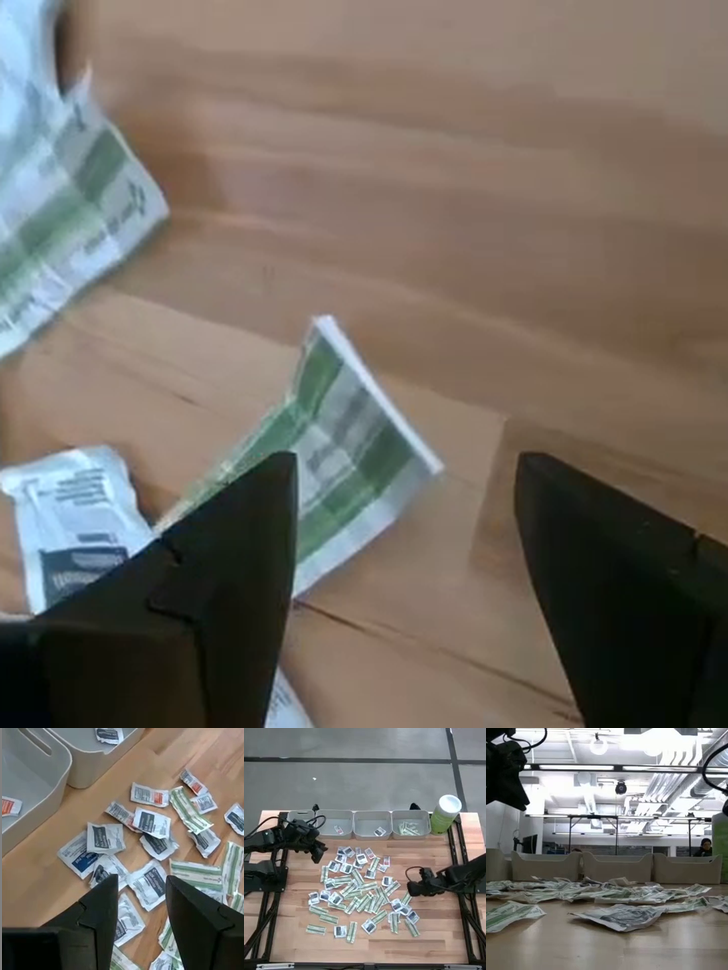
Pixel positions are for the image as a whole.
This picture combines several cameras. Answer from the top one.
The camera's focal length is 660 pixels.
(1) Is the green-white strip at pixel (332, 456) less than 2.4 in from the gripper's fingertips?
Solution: yes
